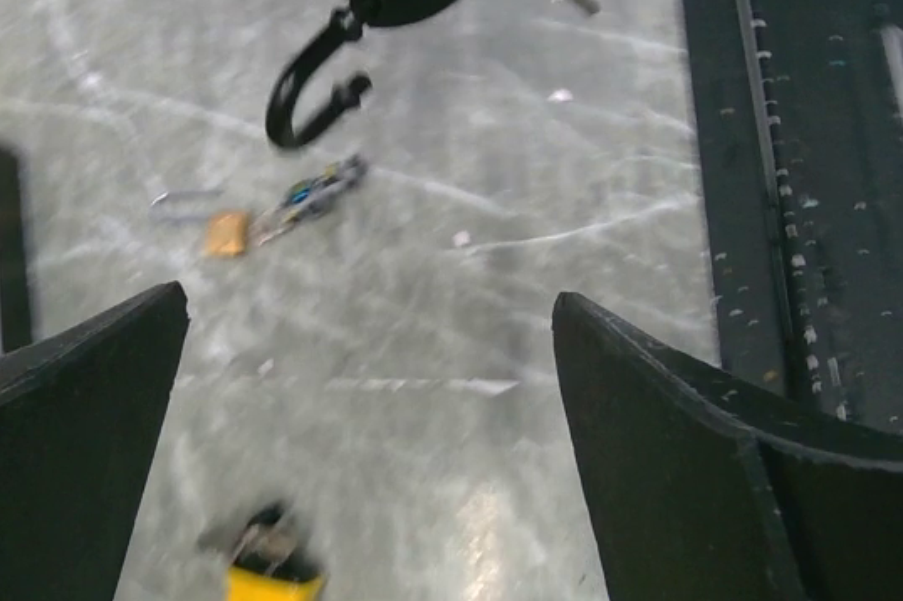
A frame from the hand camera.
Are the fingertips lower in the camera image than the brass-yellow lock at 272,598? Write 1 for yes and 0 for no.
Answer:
0.
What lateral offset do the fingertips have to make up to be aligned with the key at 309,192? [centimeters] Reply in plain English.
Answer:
The lateral shift required before the jaws line up with the key at 309,192 is 4.9 cm to the left.
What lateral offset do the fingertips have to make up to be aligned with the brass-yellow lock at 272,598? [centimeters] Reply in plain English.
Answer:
The lateral shift required before the jaws line up with the brass-yellow lock at 272,598 is 5.6 cm to the left.
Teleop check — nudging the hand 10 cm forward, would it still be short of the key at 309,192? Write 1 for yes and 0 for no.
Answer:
1
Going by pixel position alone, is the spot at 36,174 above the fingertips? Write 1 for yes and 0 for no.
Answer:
1.
